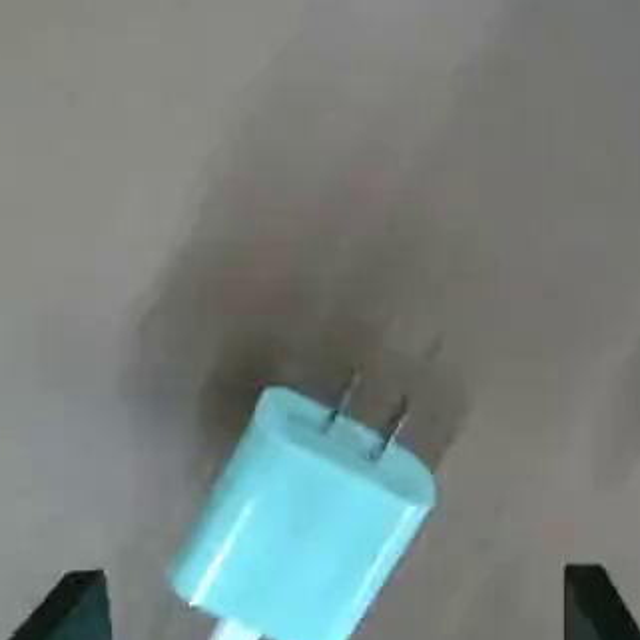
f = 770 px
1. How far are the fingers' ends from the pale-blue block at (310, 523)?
1.2 cm.
